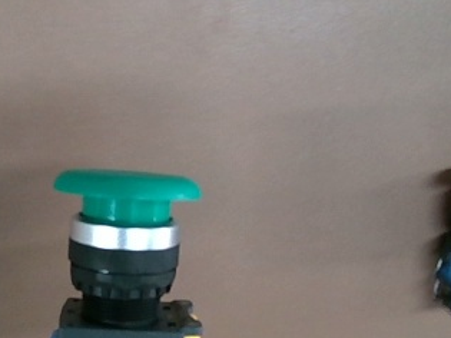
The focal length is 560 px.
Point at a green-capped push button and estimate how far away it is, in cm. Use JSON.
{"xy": [120, 198], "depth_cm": 13.0}
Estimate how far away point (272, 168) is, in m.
0.280
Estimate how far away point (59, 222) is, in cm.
28.1
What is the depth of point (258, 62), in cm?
26.6
